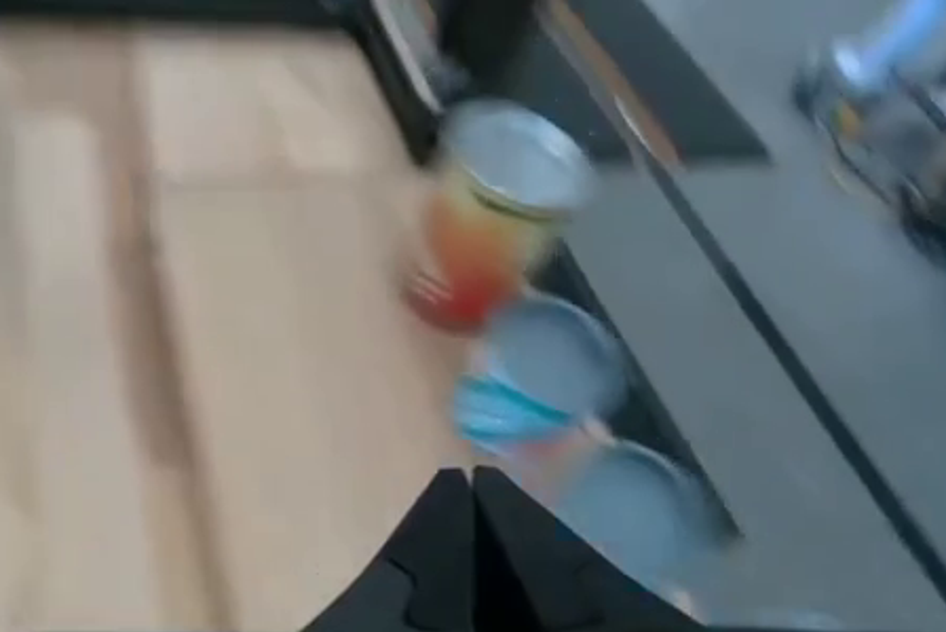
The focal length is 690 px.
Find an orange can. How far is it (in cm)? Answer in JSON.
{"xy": [516, 180], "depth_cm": 31.6}
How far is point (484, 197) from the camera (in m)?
0.315
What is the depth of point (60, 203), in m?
0.423
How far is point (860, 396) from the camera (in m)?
1.436
